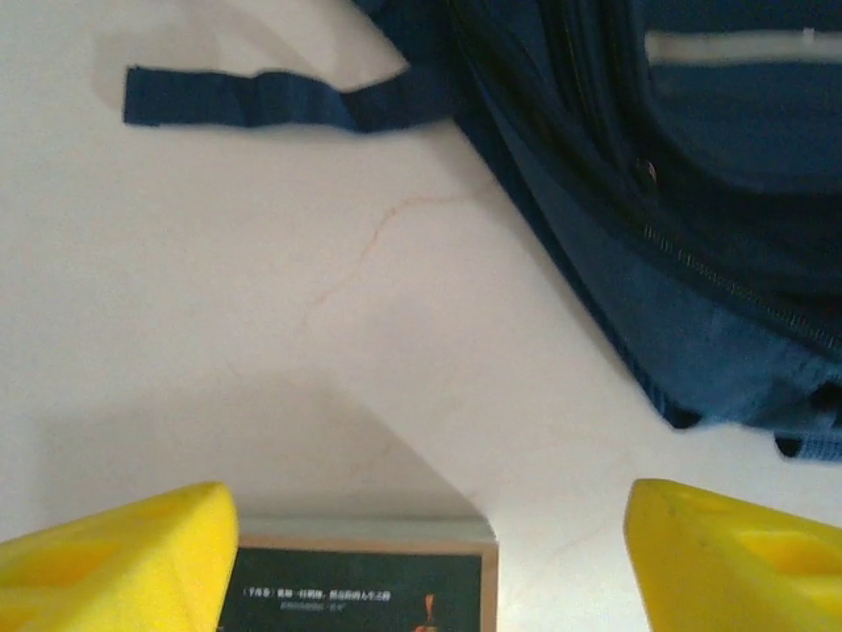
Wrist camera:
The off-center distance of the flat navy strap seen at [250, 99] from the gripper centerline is 7.8 centimeters left.
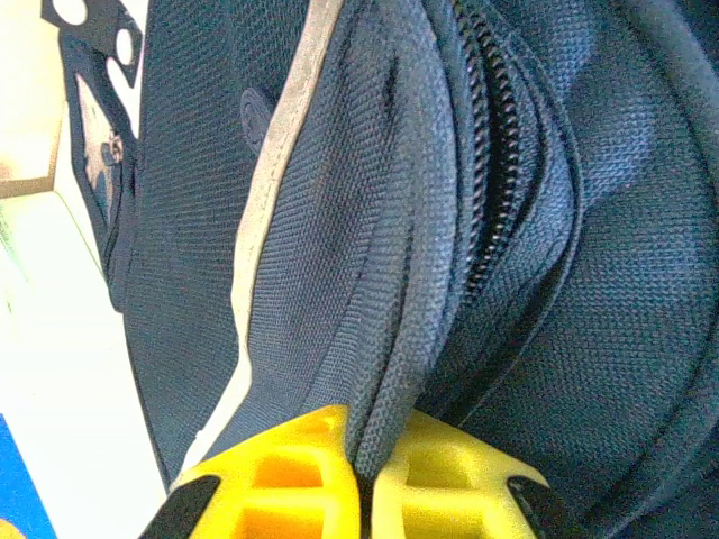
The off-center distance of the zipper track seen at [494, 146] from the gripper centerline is 2.1 centimeters right.
